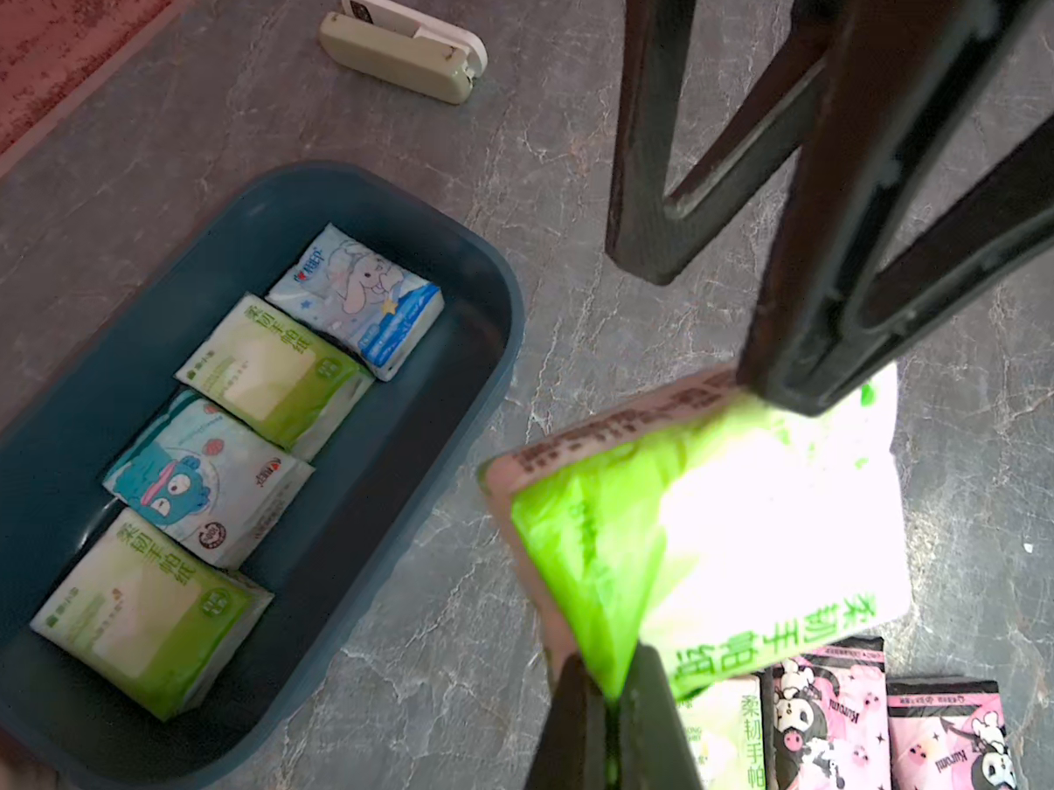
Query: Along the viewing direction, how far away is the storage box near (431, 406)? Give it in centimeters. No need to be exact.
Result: about 32 centimeters
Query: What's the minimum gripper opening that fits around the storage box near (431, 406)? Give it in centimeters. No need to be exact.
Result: about 17 centimeters
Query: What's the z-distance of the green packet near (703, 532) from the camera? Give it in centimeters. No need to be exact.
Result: about 9 centimeters
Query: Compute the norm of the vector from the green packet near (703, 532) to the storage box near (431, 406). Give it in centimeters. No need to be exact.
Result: about 26 centimeters
